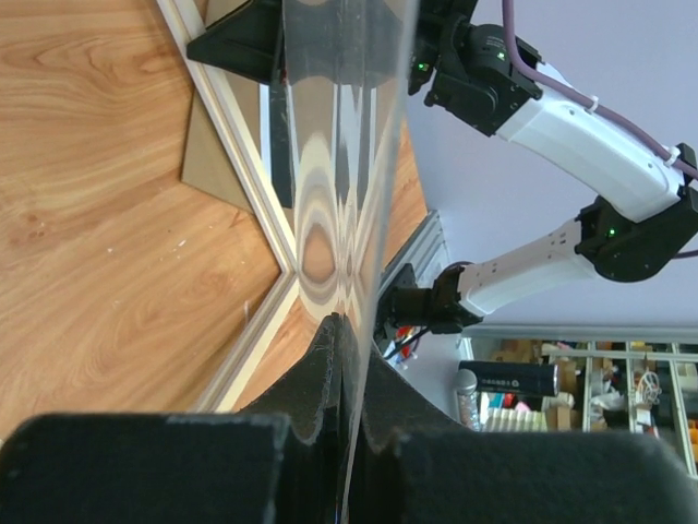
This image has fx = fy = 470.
Depth estimate for the spot at (x=621, y=82), please. I'd say 77.0cm.
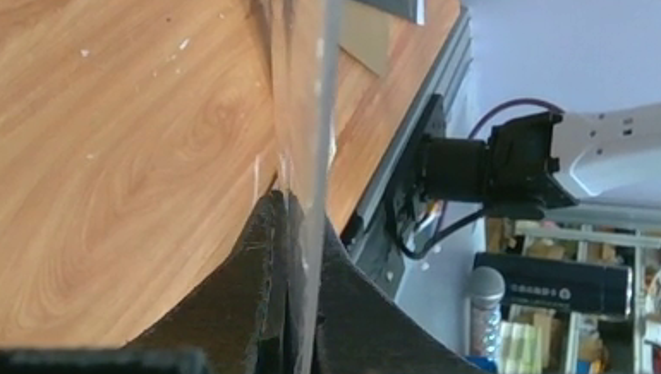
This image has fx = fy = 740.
Depth estimate for the spot at (x=59, y=114), please. I'd say 26.6cm.
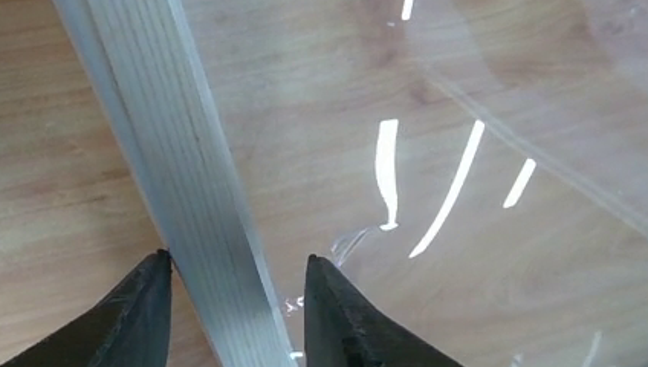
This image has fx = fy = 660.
Depth estimate for the spot at (x=599, y=364), please. I'd say 34.0cm.
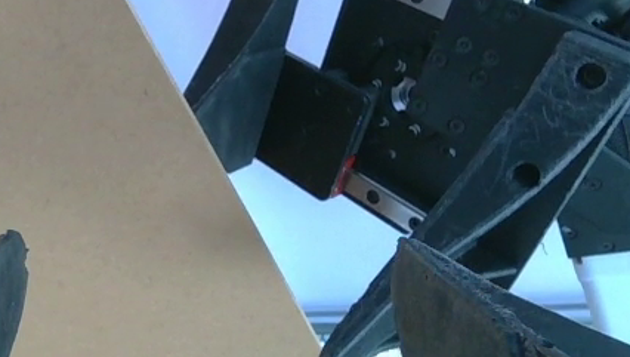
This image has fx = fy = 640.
Depth estimate for the spot at (x=438, y=145), please. I'd say 25.1cm.
